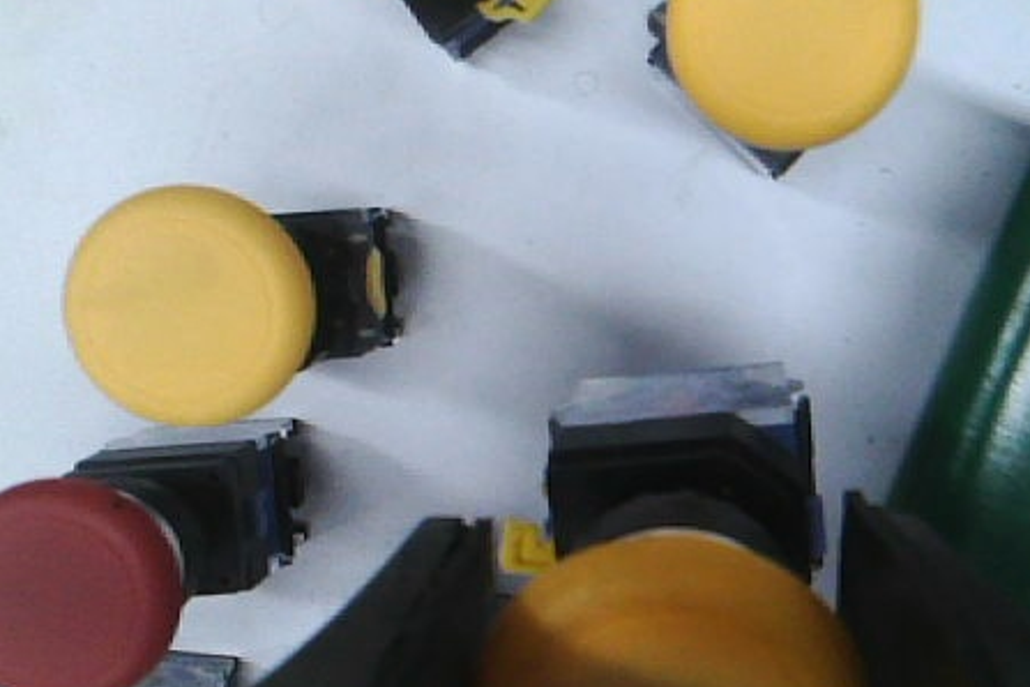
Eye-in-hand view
1. If the camera were level and pointing due north, would the yellow button @ (x=187, y=303) be toward the west or east?
West.
2. If the hand sits mid-frame, which side of it, right or left, has less room to spare because of the red button @ (x=58, y=582)?
Left.
3. I want a half-size crop that excludes the red button @ (x=58, y=582). Which half do I discard, left or right?
Left.
4. Would the yellow button @ (x=187, y=303) be right of centre in a horizontally flipped copy of this image?
Yes.
